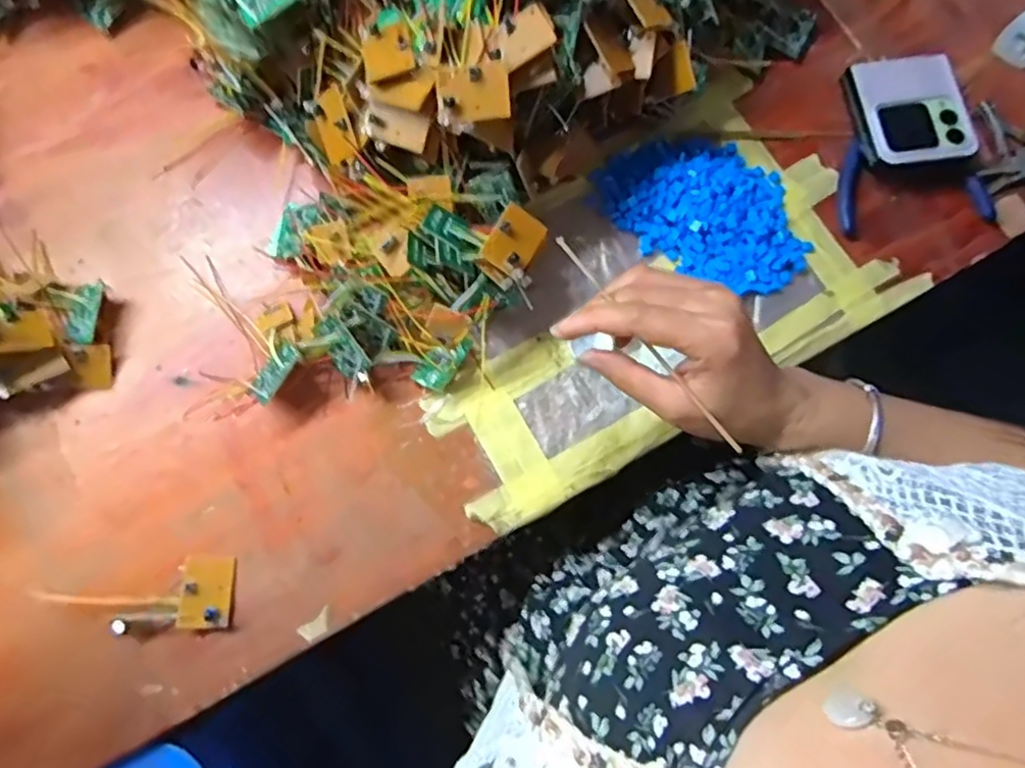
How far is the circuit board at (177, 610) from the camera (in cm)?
40.7
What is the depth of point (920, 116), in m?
0.477
